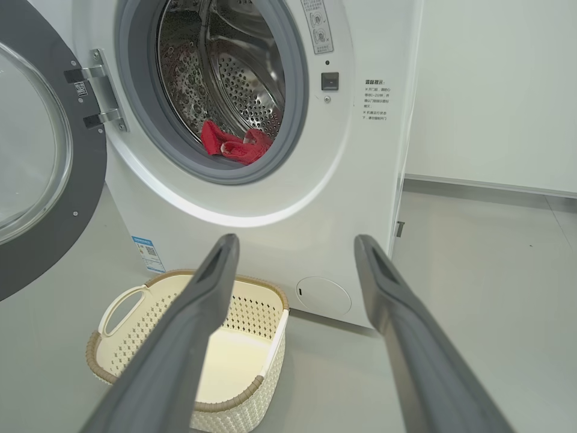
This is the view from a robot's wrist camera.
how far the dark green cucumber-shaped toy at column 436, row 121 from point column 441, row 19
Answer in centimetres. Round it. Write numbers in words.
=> No dark green cucumber-shaped toy in this image
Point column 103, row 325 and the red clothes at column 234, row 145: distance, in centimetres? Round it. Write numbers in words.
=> Thirty-eight centimetres
